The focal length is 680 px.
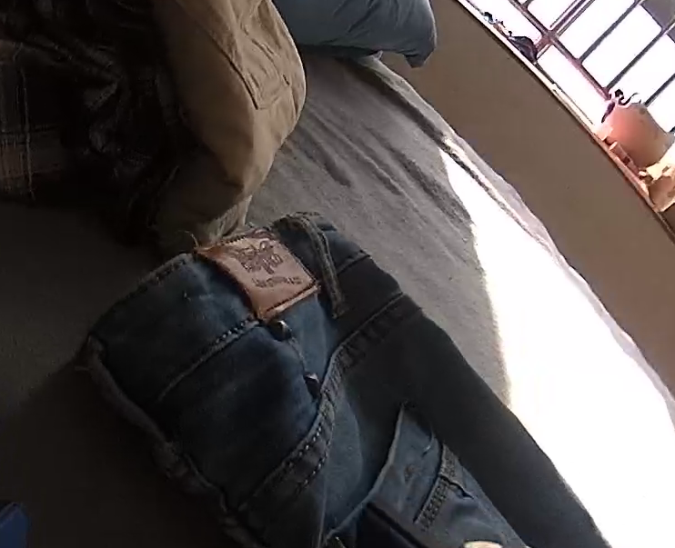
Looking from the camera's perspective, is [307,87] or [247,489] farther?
[307,87]

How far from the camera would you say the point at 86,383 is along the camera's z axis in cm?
21.1

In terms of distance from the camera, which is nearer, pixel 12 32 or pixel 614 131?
pixel 12 32

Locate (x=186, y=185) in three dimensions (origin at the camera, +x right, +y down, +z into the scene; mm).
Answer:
(-61, -37, 272)

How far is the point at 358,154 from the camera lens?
0.56 metres

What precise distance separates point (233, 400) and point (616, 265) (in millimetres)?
1491

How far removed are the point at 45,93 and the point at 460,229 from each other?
0.44 metres

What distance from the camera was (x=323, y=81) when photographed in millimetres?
644

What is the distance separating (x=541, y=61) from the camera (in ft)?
6.70

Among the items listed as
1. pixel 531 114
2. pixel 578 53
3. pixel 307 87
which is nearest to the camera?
pixel 307 87

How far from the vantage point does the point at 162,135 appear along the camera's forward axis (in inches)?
10.39

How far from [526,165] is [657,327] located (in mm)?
488

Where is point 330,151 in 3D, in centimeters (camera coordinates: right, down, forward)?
(-0.3, -9.4, 51.7)

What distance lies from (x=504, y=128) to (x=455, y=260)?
1.03m

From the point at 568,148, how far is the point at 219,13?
4.469 ft

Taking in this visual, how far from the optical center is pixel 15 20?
0.790ft

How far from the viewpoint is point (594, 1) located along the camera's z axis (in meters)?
1.97

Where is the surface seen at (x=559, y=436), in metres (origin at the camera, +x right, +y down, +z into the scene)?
(0.168, 0.114, 0.474)

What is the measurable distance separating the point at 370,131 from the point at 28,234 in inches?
17.18

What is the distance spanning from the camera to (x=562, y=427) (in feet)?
1.60

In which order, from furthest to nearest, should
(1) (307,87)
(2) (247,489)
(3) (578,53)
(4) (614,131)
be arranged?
(3) (578,53), (4) (614,131), (1) (307,87), (2) (247,489)

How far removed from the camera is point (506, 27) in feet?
6.62

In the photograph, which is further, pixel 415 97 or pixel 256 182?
pixel 415 97
